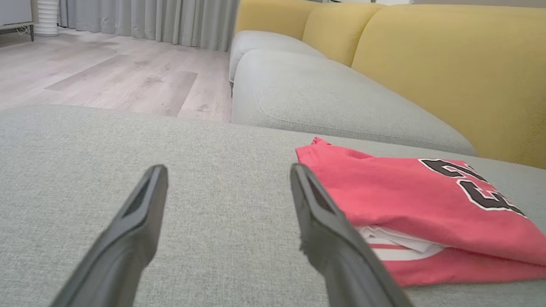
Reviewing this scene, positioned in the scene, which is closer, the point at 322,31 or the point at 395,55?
the point at 395,55

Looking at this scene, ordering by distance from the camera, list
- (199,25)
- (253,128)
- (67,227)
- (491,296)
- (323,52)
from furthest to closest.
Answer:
(199,25), (323,52), (253,128), (491,296), (67,227)

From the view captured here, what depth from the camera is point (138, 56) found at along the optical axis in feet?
8.164

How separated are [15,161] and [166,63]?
2391 millimetres

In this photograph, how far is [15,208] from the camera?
0.719ft

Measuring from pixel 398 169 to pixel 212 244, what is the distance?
199 mm

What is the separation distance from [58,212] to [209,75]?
7.388ft

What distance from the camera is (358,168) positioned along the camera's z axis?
0.322 metres

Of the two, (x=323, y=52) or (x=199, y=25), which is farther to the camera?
(x=199, y=25)

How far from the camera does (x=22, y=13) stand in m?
2.121

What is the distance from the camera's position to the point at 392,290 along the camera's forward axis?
6.5 centimetres

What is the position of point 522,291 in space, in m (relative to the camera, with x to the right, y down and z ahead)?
(0.201, 0.111, 0.272)

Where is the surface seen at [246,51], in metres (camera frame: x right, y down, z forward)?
(-0.153, -0.582, 1.746)

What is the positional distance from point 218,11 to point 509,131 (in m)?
3.260

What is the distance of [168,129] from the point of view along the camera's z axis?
0.413m

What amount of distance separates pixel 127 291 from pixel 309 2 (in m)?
3.011

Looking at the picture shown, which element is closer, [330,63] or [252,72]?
[252,72]

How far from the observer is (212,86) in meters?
2.071

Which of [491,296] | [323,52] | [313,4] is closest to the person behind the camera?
[491,296]

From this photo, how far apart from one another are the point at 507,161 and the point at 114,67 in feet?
7.233

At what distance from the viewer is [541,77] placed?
2.387 ft

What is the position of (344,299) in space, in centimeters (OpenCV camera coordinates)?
(1.5, 3.1, 6.8)

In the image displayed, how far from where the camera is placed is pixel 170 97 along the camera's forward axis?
1.696 m
